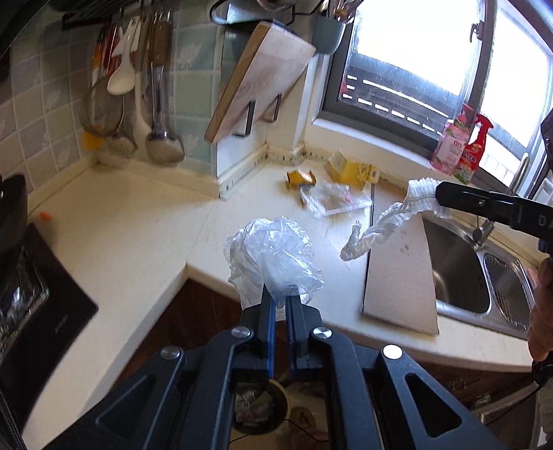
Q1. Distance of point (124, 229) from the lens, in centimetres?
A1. 37.6 cm, roughly.

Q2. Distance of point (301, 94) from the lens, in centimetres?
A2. 53.4 cm, roughly.

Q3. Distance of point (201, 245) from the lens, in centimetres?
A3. 38.1 cm, roughly.

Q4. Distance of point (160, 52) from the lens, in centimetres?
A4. 29.1 cm, roughly.

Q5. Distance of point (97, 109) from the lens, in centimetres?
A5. 33.5 cm, roughly.

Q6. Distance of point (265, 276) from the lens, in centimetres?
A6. 11.0 cm, roughly.

